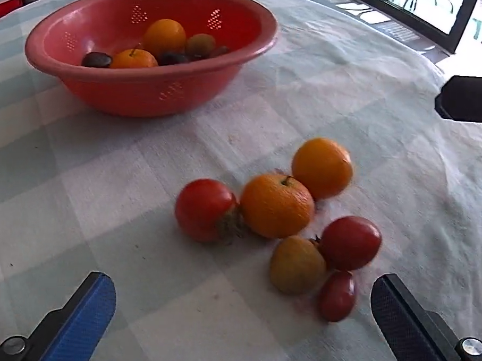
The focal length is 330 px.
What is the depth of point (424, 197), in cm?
20.9
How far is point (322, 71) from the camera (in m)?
0.299
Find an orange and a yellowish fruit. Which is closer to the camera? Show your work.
Orange: pixel (323, 168), depth: about 17.9 cm
Yellowish fruit: pixel (298, 265), depth: about 14.9 cm
Compare the depths: 14.9 < 17.9
Answer: yellowish fruit
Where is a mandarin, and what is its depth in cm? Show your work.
Location: (277, 205)
Opposite edges: (250, 180), (301, 231)
Span in pixels = sqrt((301 - 250)^2 + (231 - 180)^2) = 72 px
Physical span: about 3.6 cm
Depth = focal length * physical span / span in pixels = 330 * 3.6 / 72 = 16.5 cm
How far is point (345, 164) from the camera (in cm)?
18.1
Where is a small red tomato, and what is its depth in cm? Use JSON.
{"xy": [336, 295], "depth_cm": 14.3}
